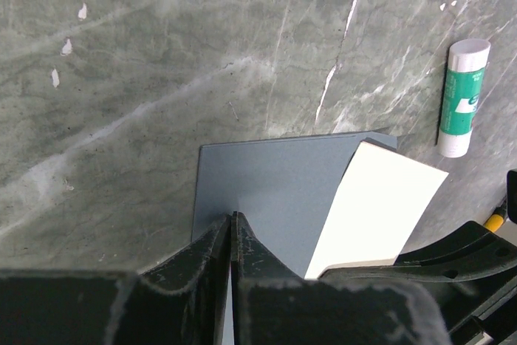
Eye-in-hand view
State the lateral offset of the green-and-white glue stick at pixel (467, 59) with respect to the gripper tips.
The side-to-side move that centers the gripper on the green-and-white glue stick at pixel (467, 59) is 13.7 cm to the right.

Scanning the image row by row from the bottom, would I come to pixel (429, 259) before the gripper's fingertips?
Yes.

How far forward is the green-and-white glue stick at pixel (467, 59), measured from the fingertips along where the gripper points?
Along the gripper's pointing direction, the green-and-white glue stick at pixel (467, 59) lies ahead of the fingertips by 9.1 cm.

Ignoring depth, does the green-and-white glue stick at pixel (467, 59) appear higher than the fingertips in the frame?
Yes.

